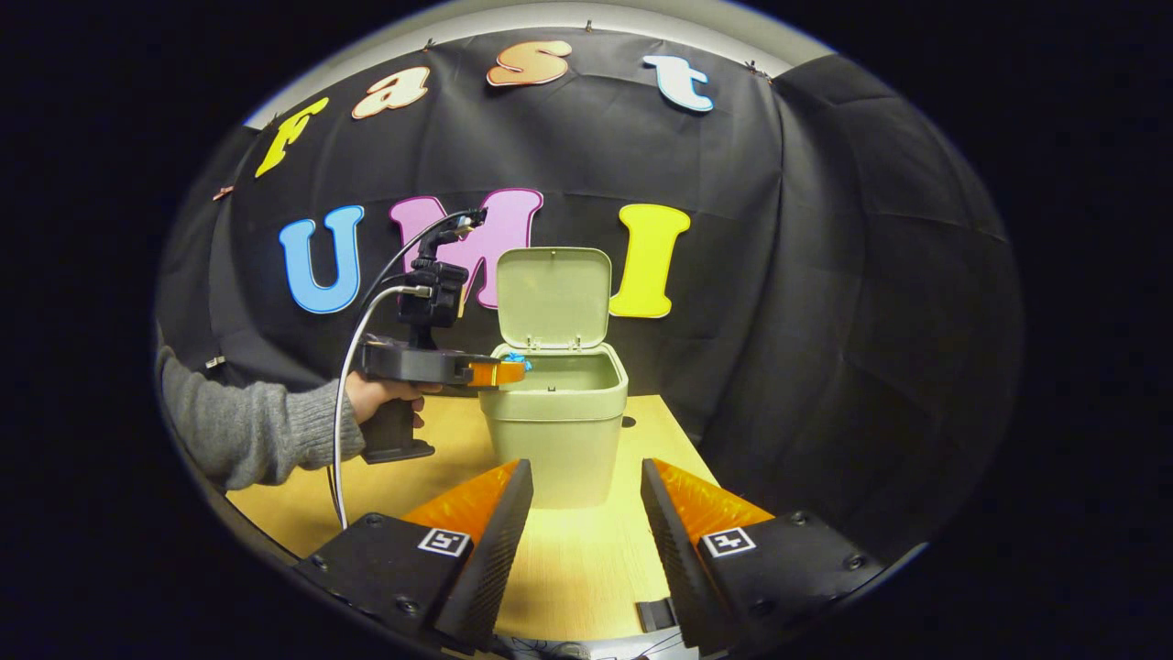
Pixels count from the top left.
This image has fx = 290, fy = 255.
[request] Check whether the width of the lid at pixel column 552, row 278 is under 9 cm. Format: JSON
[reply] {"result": false}
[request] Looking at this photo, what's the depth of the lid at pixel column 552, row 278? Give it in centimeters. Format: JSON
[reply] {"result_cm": 46.8}
